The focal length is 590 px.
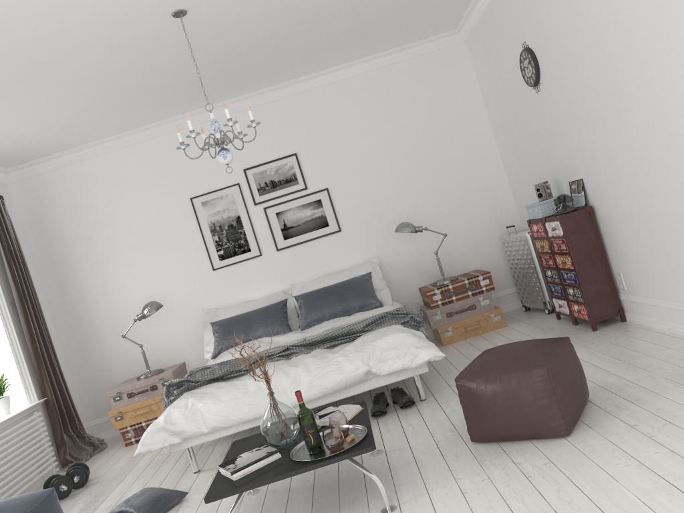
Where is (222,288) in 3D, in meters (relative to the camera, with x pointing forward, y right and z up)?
(6.33, -1.28, -0.34)

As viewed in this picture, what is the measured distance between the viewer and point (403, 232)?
5.79m

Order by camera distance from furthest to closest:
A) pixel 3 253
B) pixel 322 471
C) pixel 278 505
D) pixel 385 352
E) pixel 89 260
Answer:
pixel 89 260, pixel 3 253, pixel 385 352, pixel 322 471, pixel 278 505

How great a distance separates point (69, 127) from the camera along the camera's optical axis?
18.1 feet

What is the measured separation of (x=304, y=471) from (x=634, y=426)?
156cm

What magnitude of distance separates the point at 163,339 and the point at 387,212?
108 inches

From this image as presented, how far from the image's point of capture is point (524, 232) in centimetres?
562

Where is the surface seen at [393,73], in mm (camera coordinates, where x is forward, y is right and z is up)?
(6326, 553, 1958)

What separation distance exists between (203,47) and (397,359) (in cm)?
283

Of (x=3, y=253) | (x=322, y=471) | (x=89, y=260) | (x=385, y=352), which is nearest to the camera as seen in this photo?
(x=322, y=471)

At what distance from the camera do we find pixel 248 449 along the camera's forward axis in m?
3.22

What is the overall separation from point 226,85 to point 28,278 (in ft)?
8.96

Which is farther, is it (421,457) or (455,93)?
(455,93)

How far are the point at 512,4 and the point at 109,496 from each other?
4930 mm

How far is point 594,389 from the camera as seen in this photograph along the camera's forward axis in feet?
11.1

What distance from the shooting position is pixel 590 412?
122 inches

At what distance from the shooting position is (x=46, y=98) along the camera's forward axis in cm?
469

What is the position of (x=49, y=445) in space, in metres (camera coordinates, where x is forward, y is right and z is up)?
(5.36, -2.64, -1.71)

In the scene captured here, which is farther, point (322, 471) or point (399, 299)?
point (399, 299)

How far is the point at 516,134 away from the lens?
18.7ft

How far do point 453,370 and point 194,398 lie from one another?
79.2 inches

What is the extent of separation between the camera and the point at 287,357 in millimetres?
4486

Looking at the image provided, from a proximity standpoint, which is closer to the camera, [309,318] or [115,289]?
[309,318]
